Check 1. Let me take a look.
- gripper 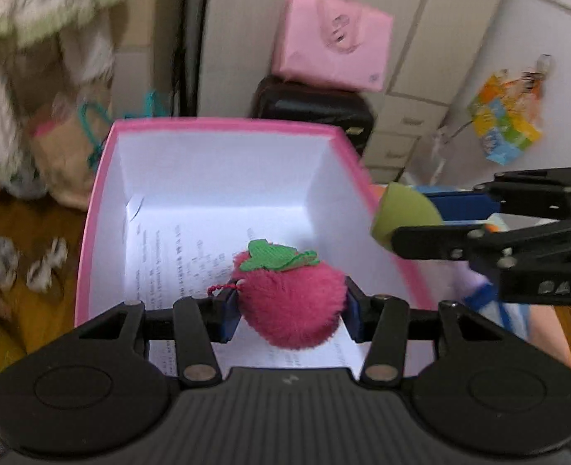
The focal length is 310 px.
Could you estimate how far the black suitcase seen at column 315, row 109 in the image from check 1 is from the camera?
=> 807 millimetres from the camera.
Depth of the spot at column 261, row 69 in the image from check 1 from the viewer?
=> I'd estimate 885 millimetres.
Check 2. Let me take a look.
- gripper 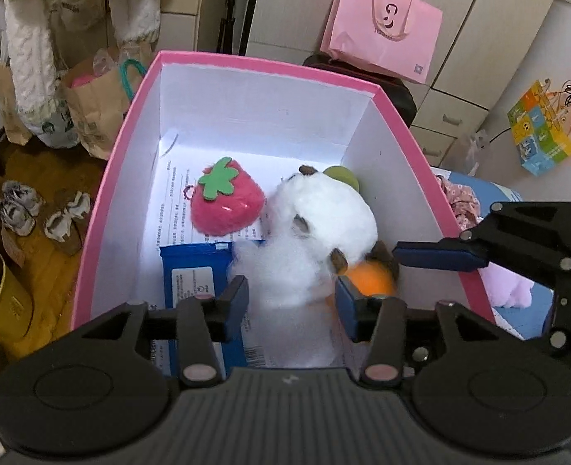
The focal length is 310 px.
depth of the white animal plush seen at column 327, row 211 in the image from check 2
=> Estimated at 206 millimetres.
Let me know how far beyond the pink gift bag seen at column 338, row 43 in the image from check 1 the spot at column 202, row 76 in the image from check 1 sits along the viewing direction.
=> Looks like 123 millimetres.
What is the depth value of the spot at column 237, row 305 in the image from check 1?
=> Close to 126 millimetres.
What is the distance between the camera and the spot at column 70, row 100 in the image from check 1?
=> The spot at column 70, row 100 in the image from check 1 sits about 712 millimetres away.
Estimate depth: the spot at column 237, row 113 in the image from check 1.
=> 1000 millimetres.
